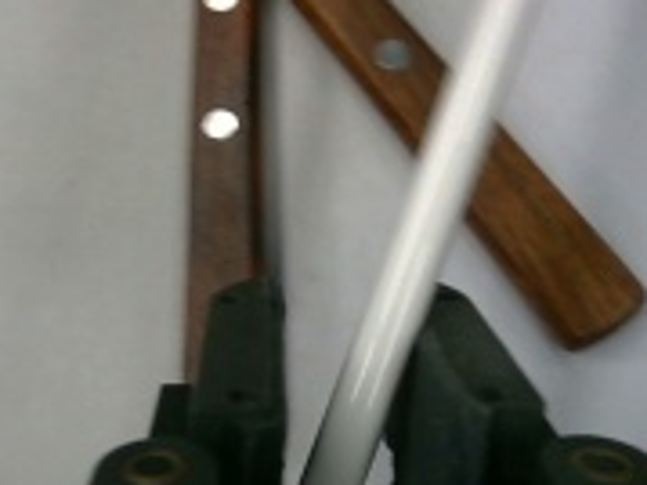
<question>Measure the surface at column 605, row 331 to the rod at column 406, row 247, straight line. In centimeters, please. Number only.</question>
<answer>5.2</answer>
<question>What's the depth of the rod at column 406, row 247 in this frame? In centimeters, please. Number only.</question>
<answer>9.6</answer>
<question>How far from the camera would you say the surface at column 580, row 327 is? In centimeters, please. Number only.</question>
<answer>13.1</answer>
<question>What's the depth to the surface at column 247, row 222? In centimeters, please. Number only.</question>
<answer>14.5</answer>
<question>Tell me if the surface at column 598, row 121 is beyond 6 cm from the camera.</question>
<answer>Yes.</answer>
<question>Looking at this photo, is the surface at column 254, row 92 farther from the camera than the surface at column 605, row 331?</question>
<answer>Yes.</answer>
